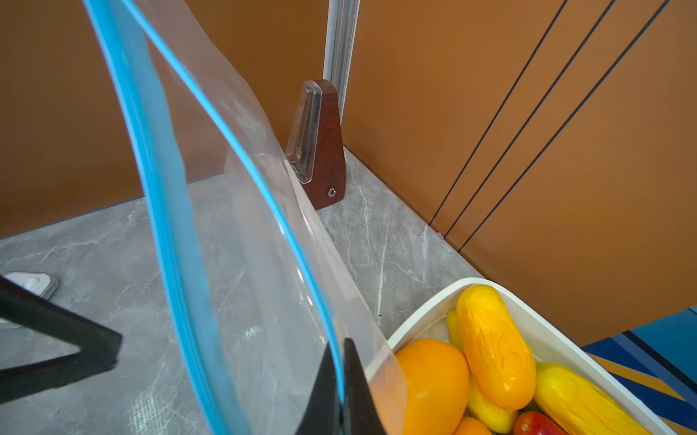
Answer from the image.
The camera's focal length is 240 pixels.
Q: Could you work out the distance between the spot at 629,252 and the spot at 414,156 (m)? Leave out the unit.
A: 0.313
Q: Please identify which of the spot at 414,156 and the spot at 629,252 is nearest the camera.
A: spot at 629,252
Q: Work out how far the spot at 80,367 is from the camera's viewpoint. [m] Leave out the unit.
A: 0.116
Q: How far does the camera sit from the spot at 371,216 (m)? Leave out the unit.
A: 0.476
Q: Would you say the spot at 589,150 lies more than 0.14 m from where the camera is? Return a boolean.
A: True
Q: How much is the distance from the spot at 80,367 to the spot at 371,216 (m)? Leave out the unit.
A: 0.409
